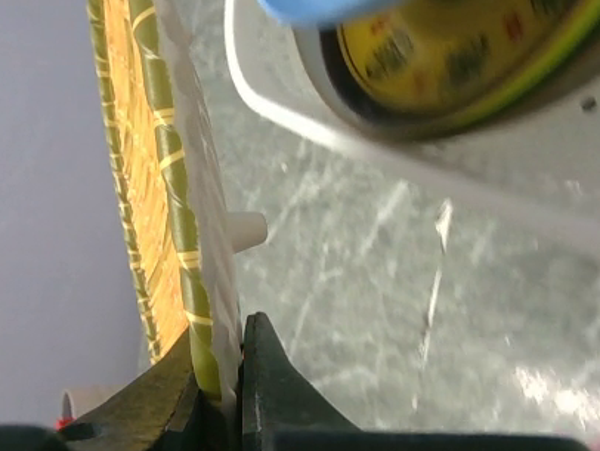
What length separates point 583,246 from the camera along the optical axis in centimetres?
17.0

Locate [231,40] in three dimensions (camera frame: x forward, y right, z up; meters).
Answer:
(0.363, -0.043, 0.115)

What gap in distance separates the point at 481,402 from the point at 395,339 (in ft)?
0.228

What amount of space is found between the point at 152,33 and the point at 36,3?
2.225ft

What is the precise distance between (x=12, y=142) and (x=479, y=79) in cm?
63.3

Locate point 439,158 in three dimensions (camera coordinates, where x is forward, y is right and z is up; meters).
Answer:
(0.224, 0.052, 0.025)

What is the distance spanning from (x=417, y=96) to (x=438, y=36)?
2.4 centimetres

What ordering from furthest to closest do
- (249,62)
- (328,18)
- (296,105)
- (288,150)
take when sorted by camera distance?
(288,150), (249,62), (296,105), (328,18)

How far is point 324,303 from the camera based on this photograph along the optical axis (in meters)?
0.420

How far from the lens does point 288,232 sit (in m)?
0.465

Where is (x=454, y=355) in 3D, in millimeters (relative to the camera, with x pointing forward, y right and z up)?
(319, 83, -71)

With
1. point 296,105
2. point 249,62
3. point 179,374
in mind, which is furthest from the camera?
point 249,62

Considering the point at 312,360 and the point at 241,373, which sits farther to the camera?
the point at 312,360

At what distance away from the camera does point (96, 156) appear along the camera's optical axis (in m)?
0.739

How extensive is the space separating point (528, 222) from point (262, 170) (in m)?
0.340

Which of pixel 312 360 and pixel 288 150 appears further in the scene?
pixel 288 150

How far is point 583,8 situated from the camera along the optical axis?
0.555 ft

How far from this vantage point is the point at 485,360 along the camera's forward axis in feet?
0.991

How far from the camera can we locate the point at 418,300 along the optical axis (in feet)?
1.124

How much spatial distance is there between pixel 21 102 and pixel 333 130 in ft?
1.817

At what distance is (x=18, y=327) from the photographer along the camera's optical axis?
716 mm

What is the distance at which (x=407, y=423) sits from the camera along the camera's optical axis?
34.7cm

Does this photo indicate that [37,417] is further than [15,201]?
Yes
